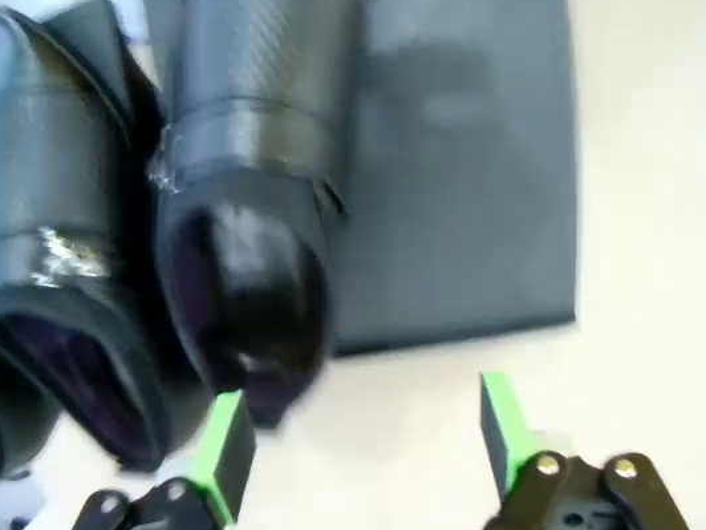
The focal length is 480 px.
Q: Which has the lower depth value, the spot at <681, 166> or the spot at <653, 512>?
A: spot at <653, 512>
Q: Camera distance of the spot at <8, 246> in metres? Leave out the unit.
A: 0.174
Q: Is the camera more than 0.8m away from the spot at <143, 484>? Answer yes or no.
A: no
